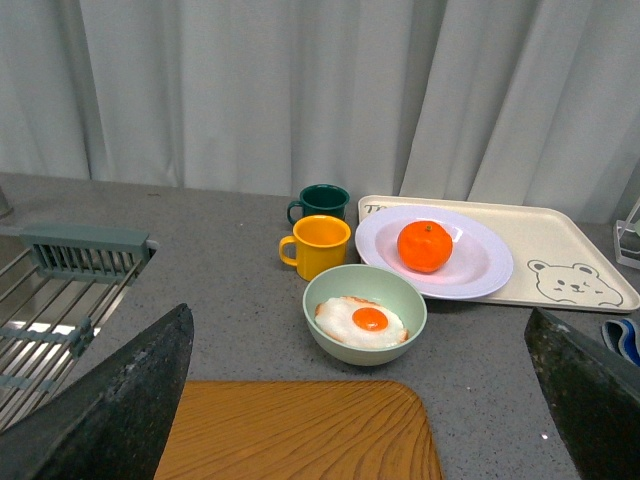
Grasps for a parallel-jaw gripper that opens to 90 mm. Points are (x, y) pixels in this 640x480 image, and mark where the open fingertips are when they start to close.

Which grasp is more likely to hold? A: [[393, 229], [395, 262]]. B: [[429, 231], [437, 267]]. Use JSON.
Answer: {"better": "B", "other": "slips"}

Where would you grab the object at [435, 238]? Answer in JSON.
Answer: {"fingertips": [[396, 234], [452, 260]]}

